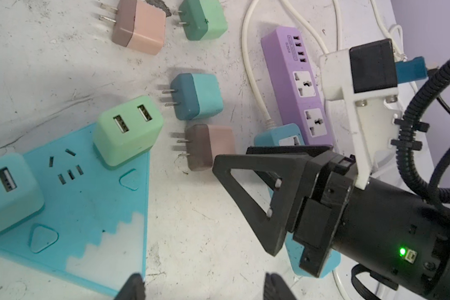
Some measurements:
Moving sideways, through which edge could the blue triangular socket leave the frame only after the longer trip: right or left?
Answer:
right
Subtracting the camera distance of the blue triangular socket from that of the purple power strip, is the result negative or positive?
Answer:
positive
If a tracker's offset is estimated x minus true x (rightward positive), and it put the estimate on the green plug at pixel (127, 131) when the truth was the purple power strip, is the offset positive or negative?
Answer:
negative
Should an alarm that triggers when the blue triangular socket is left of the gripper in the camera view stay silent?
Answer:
no
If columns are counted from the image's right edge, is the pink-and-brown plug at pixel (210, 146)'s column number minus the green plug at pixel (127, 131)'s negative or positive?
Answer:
negative
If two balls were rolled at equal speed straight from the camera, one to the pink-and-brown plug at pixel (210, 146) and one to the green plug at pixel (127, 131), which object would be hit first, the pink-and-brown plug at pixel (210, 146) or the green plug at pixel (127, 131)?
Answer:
the green plug
